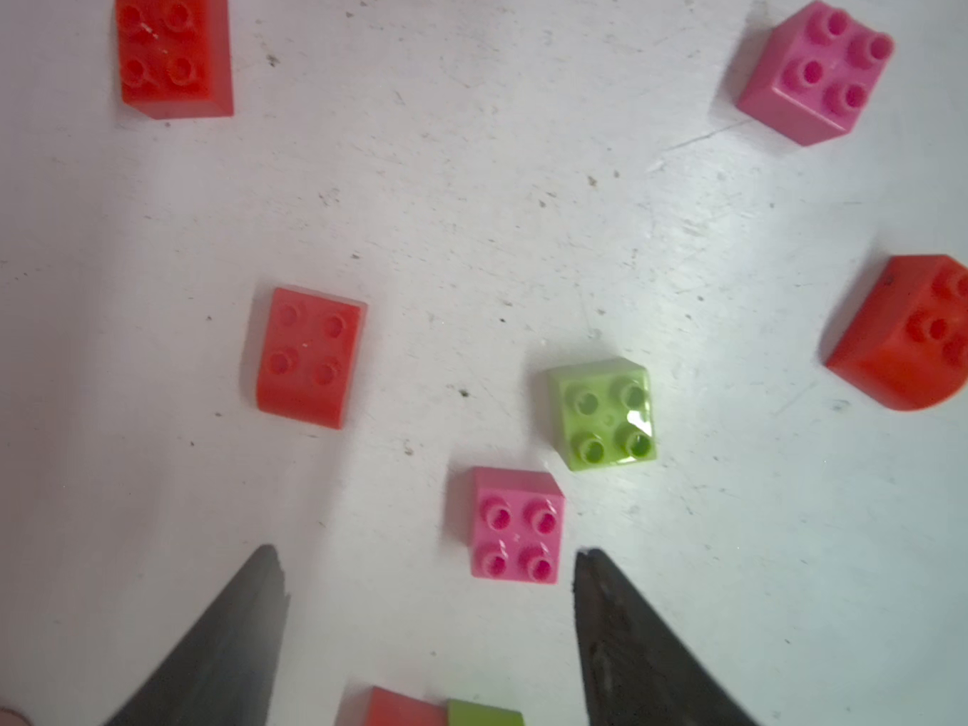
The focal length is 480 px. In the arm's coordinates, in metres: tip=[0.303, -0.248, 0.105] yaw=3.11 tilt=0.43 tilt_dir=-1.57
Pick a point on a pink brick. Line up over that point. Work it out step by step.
Pink brick: pixel (823, 63)
Going straight down, the gripper lands at: (426, 432)
Error right in the picture ~ 0.130 m
Error up in the picture ~ 0.122 m
Picture right, in the arm's axes = (cos(yaw), sin(yaw)) = (cos(3.11), sin(3.11)) = (-1.000, 0.032)
Picture up, in the arm's axes = (-sin(yaw), cos(yaw)) = (-0.032, -1.000)
Move = error right * picture right + error up * picture up = 0.130 * (-1.000, 0.032) + 0.122 * (-0.032, -1.000) = (-0.134, -0.118) m
Goal = tip + move = (0.303, -0.248) + (-0.134, -0.118) = (0.169, -0.366) m
Distance to move = sqrt((-0.134)**2 + (-0.118)**2) = 0.179 m
Lined up before moving (within 0.02 m)? 0.179 >= 0.02, so no
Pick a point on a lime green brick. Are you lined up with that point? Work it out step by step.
Lime green brick: pixel (600, 392)
Going straight down, the gripper lands at: (426, 432)
Error right in the picture ~ 0.061 m
Error up in the picture ~ 0.019 m
Picture right, in the arm's axes = (cos(yaw), sin(yaw)) = (cos(3.11), sin(3.11)) = (-1.000, 0.032)
Picture up, in the arm's axes = (-sin(yaw), cos(yaw)) = (-0.032, -1.000)
Move = error right * picture right + error up * picture up = 0.061 * (-1.000, 0.032) + 0.019 * (-0.032, -1.000) = (-0.062, -0.017) m
Goal = tip + move = (0.303, -0.248) + (-0.062, -0.017) = (0.241, -0.265) m
Distance to move = sqrt((-0.062)**2 + (-0.017)**2) = 0.064 m
Lined up (within 0.02 m)? 0.064 >= 0.02, so no
